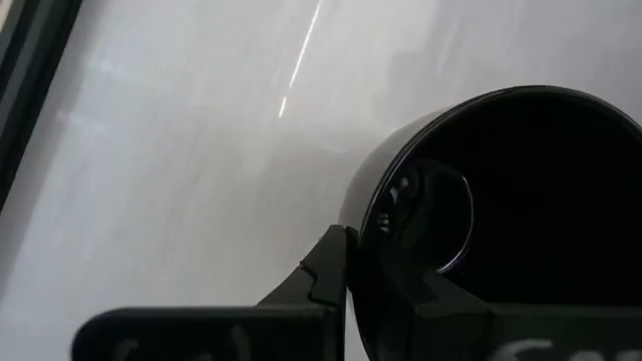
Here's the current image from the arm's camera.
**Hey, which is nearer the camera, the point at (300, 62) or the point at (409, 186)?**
The point at (409, 186).

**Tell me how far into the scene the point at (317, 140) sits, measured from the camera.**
8.7 in.

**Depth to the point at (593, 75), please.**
9.5 in.

